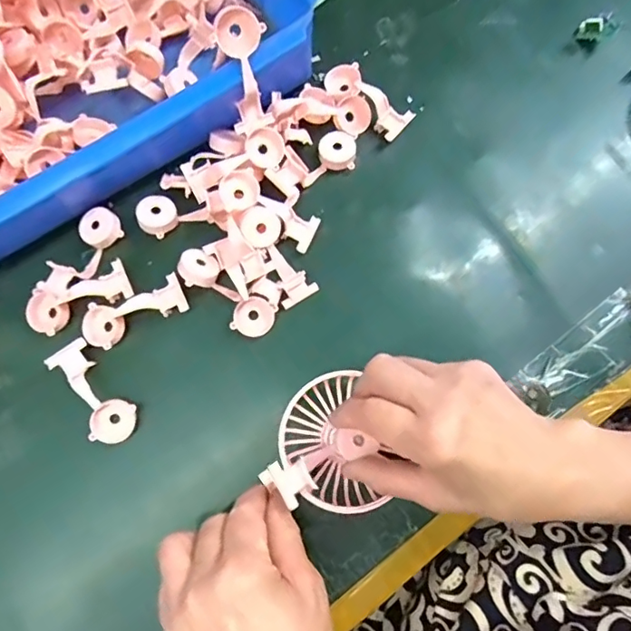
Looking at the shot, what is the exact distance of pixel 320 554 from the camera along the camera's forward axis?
36.0 cm

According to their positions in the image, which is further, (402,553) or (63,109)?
(402,553)

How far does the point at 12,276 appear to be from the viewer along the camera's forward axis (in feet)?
1.264

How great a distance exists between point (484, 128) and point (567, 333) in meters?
0.171

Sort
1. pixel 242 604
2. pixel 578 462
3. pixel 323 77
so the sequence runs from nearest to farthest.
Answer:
pixel 242 604
pixel 578 462
pixel 323 77

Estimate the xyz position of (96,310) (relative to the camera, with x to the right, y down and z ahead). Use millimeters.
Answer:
(-156, -4, 374)

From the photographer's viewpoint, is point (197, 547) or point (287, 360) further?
point (287, 360)

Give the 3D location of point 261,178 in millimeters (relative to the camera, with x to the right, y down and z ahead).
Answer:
(-39, -101, 384)

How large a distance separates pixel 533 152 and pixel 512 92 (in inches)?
2.04

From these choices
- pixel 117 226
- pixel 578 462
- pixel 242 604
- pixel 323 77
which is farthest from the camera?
pixel 323 77

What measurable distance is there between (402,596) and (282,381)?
19.4 cm

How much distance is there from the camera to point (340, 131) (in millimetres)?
401

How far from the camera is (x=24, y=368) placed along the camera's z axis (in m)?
0.376

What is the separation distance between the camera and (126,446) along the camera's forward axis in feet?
1.193

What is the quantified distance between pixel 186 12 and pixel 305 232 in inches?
7.92

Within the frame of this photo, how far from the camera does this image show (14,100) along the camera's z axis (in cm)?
37.1

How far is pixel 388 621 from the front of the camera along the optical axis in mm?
404

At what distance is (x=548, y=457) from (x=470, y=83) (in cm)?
29.3

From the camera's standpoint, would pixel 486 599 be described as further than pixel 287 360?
No

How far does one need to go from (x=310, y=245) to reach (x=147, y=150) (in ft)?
0.461

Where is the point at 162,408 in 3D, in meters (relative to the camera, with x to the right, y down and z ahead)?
(-0.108, 0.066, 0.370)

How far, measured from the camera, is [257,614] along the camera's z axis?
0.843 ft

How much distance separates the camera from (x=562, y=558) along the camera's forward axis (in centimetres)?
30.8
